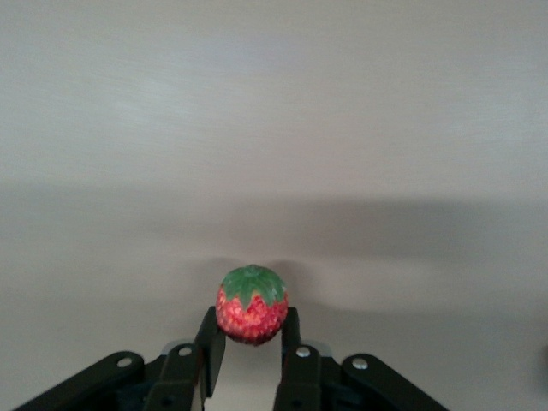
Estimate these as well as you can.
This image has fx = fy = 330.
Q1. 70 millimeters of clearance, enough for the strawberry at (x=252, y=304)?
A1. Yes

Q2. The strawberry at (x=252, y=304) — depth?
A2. 13.3 centimeters

